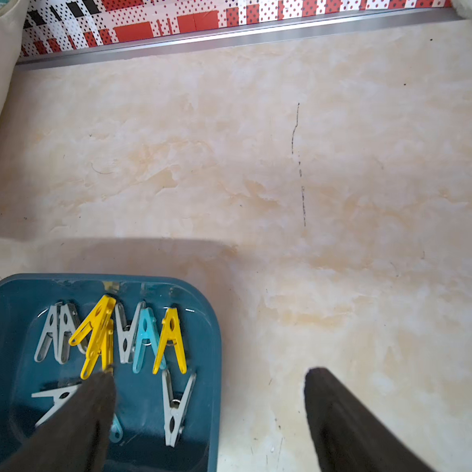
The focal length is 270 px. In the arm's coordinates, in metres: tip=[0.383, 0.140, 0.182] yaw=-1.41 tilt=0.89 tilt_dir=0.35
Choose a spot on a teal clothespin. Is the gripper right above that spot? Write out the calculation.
Teal clothespin: pixel (145, 333)
Where the gripper would land: (248, 374)
Offset right in the picture: about -0.097 m
Offset up in the picture: about 0.034 m
Picture right, in the arm's axes = (cos(yaw), sin(yaw)) = (cos(-1.41), sin(-1.41)) = (0.160, -0.987)
Picture up, in the arm's axes = (-sin(yaw), cos(yaw)) = (0.987, 0.160)
Move = offset right * picture right + offset up * picture up = -0.097 * (0.160, -0.987) + 0.034 * (0.987, 0.160) = (0.018, 0.101) m
Target = tip + move = (0.383, 0.140) + (0.018, 0.101) = (0.401, 0.241) m
Length of the move = sqrt(0.018^2 + 0.101^2) = 0.103 m
Lined up (within 0.02 m)? 0.103 >= 0.02, so no
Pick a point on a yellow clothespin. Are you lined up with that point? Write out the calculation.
Yellow clothespin: pixel (170, 331)
Where the gripper would land: (248, 374)
Offset right in the picture: about -0.071 m
Offset up in the picture: about 0.035 m
Picture right, in the arm's axes = (cos(yaw), sin(yaw)) = (cos(-1.41), sin(-1.41)) = (0.160, -0.987)
Picture up, in the arm's axes = (-sin(yaw), cos(yaw)) = (0.987, 0.160)
Move = offset right * picture right + offset up * picture up = -0.071 * (0.160, -0.987) + 0.035 * (0.987, 0.160) = (0.023, 0.076) m
Target = tip + move = (0.383, 0.140) + (0.023, 0.076) = (0.406, 0.216) m
Length of the move = sqrt(0.023^2 + 0.076^2) = 0.079 m
Lined up (within 0.02 m)? 0.079 >= 0.02, so no
